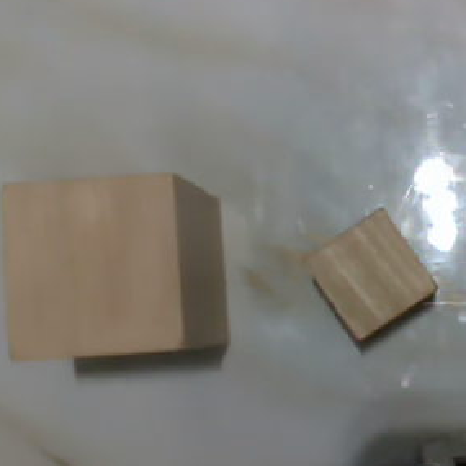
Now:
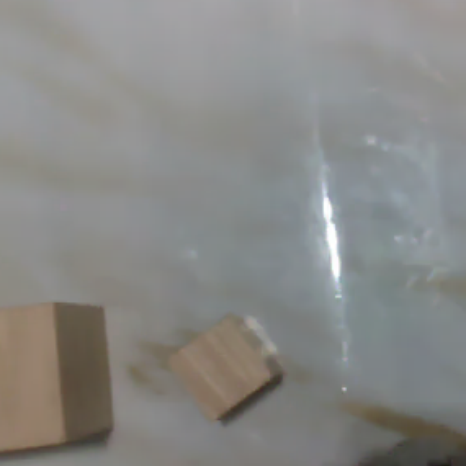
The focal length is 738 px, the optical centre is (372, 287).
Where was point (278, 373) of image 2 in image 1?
[434, 288]
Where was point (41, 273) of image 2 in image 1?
[147, 153]
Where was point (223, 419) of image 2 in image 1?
[364, 342]
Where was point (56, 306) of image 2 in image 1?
[174, 178]
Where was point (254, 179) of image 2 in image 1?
[411, 48]
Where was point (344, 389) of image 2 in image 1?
out of view
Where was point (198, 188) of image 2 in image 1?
[341, 57]
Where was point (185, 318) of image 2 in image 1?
[318, 216]
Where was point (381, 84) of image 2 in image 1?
out of view
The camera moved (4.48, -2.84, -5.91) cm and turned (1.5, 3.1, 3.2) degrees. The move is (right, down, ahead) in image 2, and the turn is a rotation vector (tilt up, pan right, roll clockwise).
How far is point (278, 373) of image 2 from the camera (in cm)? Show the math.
Match in image 1: (434, 288)
Lens distortion: small
With the camera's turn undone = (434, 288) rotated by (-1.5, -3.1, -3.2) degrees = (394, 305)
Parallax in x = 394 - 278 = 116 px
Pixels from centre = 394 - 372 = 22 px
Depth = (focal length · move right - pixels from centre · move ahead) / parallax = (738 · 4.48 - 22 · (-5.91)) / 116 = (3306.24 - (-130.02)) / 116 = 3436.26 / 116 = 29.6 cm
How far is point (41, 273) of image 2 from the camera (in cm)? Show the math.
Match in image 1: (147, 153)
Lens distortion: small
With the camera's turn undone = (147, 153) rotated by (-1.5, -3.1, -3.2) degrees = (97, 185)
Parallax in y = 185 - 273 = -88 px
Pixels from centre = 185 - 287 = -102 px
Depth = (focal length · move down - pixels from centre · move ahead) / parallax = (738 · (-2.84) - (-102) · (-5.91)) / (-88) = (-2095.92 - 602.82) / (-88) = -2698.74 / (-88) = 30.7 cm
